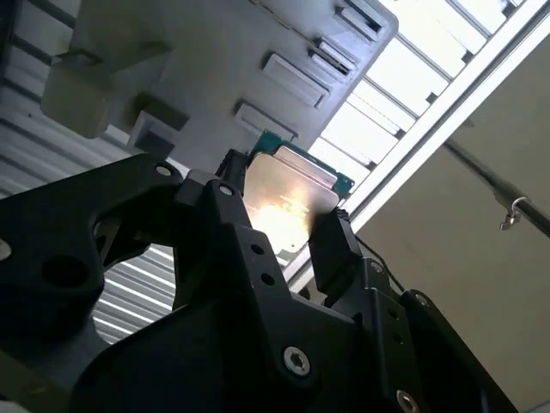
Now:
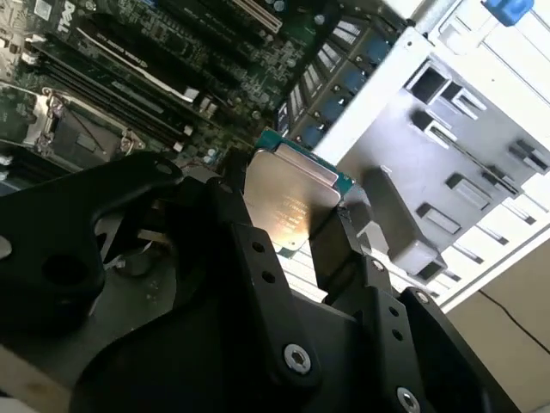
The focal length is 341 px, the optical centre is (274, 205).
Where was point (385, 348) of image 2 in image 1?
on the gripper
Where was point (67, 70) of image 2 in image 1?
out of view
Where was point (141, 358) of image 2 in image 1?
on the gripper
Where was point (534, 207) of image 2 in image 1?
[399, 111]
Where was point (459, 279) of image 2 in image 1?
hidden
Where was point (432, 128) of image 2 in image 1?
out of view
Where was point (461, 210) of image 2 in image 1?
[293, 110]
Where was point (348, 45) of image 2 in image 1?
out of view
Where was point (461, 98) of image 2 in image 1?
out of view
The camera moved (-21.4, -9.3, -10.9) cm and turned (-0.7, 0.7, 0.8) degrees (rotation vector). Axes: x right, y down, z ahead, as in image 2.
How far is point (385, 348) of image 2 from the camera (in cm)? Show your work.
Match in image 1: it moves with the camera, so can't triangulate
Estimated depth ≈ 7.7 cm
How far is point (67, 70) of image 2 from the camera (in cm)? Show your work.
Match in image 1: out of view, so can't triangulate
Estimated depth ≈ 30.9 cm
